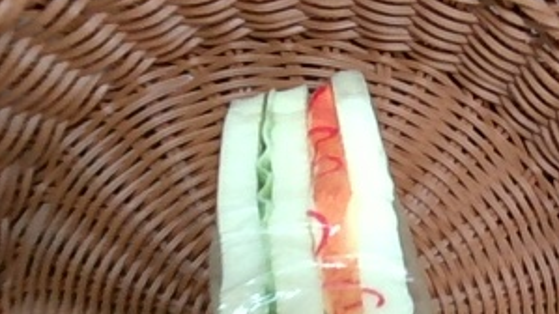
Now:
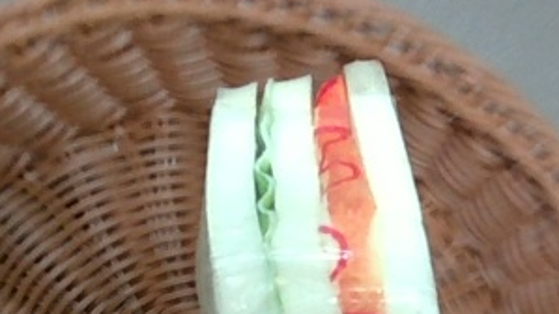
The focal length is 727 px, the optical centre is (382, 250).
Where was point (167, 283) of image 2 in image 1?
hidden
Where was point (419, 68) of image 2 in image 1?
out of view
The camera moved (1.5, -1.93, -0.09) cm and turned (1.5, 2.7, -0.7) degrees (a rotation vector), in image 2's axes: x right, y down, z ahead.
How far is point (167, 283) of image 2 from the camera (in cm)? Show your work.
In image 1: hidden, so can't triangulate
Depth by eye ≈ 26.3 cm
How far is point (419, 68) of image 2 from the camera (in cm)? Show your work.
In image 1: out of view, so can't triangulate
Depth by eye ≈ 22.2 cm
